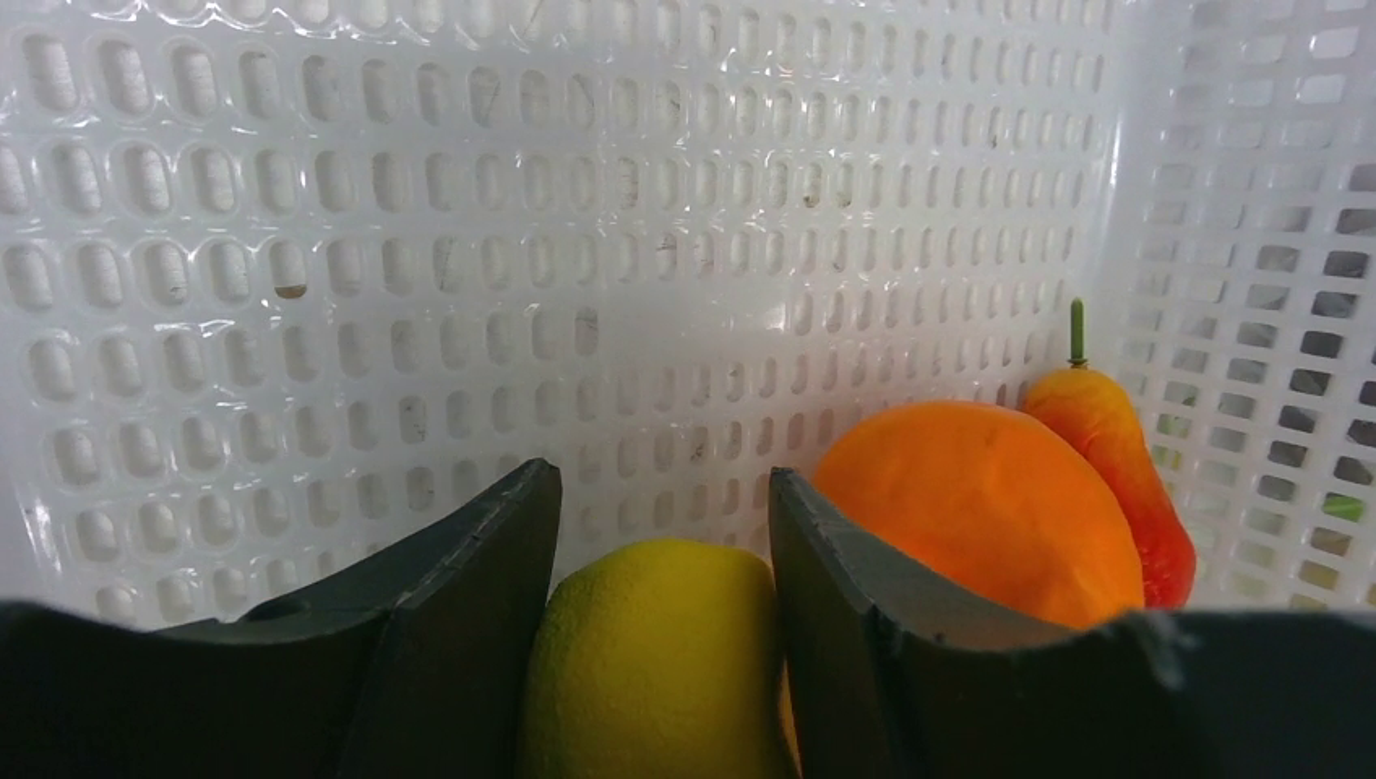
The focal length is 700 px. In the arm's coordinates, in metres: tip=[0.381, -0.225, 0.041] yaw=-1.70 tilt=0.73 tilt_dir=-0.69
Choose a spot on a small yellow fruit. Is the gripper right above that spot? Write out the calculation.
Small yellow fruit: pixel (656, 666)
Going straight down, the gripper lands at: (660, 478)
Error right in the image ~ -0.019 m
Error up in the image ~ -0.010 m
Image right, in the arm's axes = (cos(yaw), sin(yaw)) = (cos(-1.70), sin(-1.70)) = (-0.129, -0.992)
Image up, in the arm's axes = (-sin(yaw), cos(yaw)) = (0.992, -0.129)
Move = error right * image right + error up * image up = -0.019 * (-0.129, -0.992) + (-0.010) * (0.992, -0.129) = (-0.007, 0.020) m
Goal = tip + move = (0.381, -0.225) + (-0.007, 0.020) = (0.374, -0.205) m
Distance to move = sqrt((-0.007)**2 + 0.020**2) = 0.021 m
Lined up (within 0.02 m)? 0.021 >= 0.02, so no
